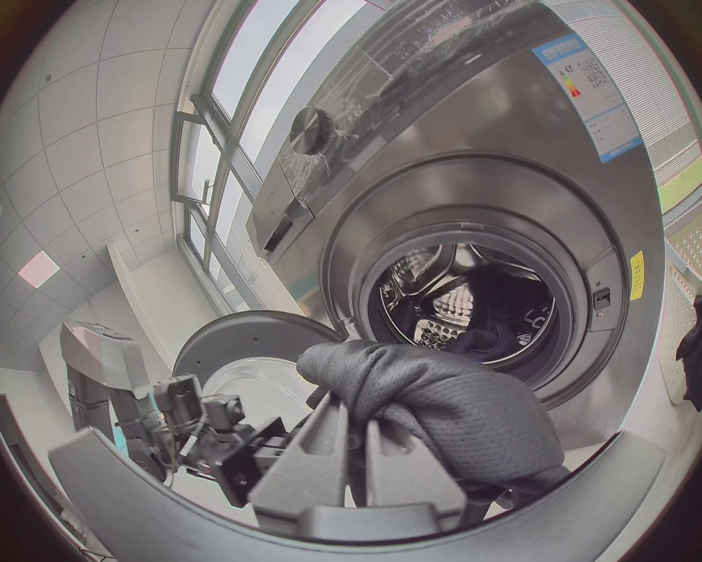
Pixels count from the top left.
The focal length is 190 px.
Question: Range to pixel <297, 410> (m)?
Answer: The depth is 0.274m.

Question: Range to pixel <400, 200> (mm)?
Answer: 198mm.

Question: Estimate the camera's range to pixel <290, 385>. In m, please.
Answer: 0.300m, roughly.

